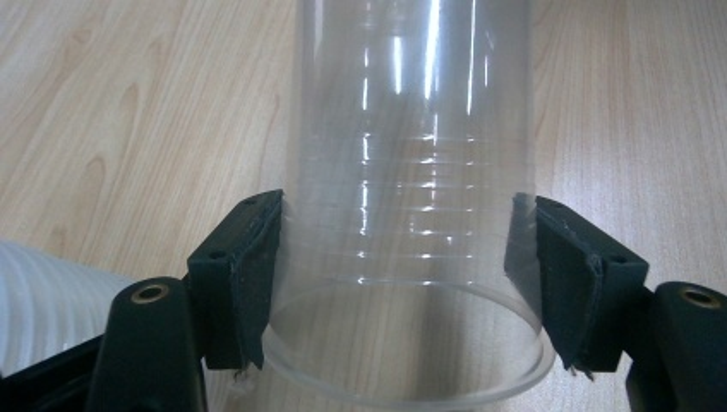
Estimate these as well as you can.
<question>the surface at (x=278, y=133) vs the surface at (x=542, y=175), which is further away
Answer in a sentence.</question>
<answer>The surface at (x=278, y=133) is the farther one.</answer>
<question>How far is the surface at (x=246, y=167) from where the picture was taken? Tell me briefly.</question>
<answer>Roughly 18.7 cm.</answer>
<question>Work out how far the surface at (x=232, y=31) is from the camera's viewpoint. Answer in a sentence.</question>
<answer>The depth is 22.8 cm.</answer>
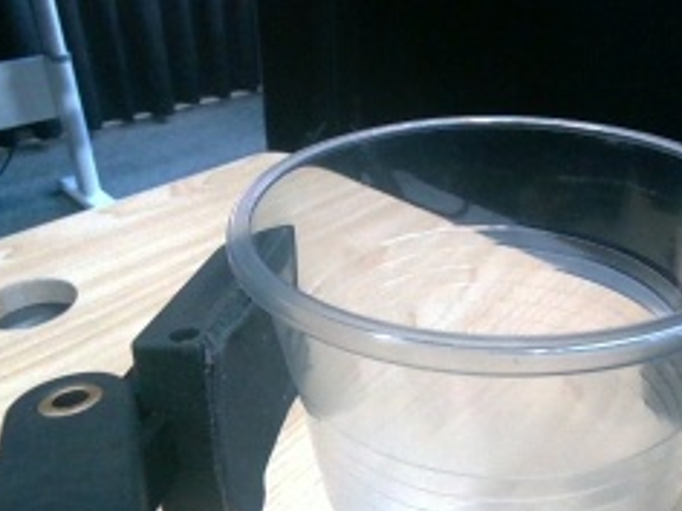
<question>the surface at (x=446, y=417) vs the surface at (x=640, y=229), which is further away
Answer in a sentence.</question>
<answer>The surface at (x=640, y=229) is the farther one.</answer>
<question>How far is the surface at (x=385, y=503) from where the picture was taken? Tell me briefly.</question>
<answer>Roughly 7.8 cm.</answer>
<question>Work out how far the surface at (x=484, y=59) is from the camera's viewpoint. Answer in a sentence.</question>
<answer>The depth is 125.3 cm.</answer>
